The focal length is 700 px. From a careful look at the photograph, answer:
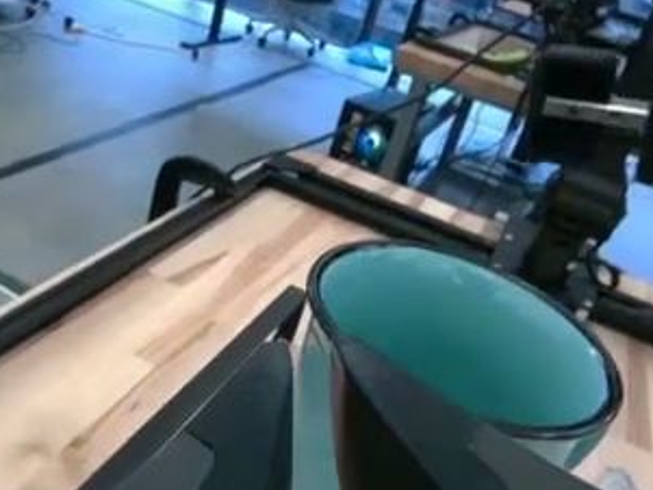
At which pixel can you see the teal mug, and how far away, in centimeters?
[463, 360], 29.5 centimeters

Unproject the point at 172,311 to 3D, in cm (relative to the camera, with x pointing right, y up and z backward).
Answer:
(-14.2, -6.1, -63.1)

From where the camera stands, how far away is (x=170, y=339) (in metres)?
0.59

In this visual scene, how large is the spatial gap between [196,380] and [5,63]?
382.9 cm

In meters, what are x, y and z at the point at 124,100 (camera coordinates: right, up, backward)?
(-1.056, 0.752, -3.571)

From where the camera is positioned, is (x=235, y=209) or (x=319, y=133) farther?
(x=319, y=133)

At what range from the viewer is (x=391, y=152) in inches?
94.78

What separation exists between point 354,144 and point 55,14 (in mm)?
2871

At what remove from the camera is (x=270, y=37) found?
532.0 cm

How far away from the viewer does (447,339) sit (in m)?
0.30

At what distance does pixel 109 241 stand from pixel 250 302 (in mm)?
1793

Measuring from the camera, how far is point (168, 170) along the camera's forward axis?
84.0 cm

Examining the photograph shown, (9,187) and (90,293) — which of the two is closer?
(90,293)

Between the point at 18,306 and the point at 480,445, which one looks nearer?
the point at 480,445

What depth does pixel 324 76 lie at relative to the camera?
16.594 ft

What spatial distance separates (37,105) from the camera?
10.516ft

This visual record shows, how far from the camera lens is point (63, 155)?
282.0cm

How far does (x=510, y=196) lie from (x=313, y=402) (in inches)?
122.09
